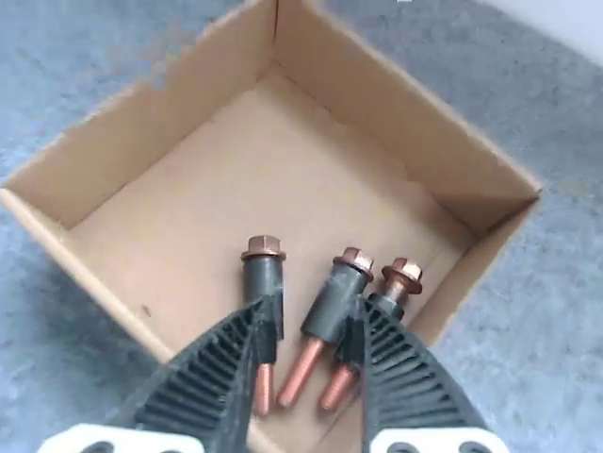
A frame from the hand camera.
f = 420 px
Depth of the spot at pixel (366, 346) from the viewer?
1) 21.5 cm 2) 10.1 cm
2) 10.1 cm
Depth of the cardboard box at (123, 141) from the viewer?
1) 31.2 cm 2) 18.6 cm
2) 18.6 cm
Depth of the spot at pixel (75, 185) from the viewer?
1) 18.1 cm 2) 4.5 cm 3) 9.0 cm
1) 18.1 cm
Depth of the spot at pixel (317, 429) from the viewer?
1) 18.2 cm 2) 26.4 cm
1) 18.2 cm
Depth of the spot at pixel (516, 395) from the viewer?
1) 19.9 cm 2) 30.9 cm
1) 19.9 cm
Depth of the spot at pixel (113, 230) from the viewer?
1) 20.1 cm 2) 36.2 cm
1) 20.1 cm
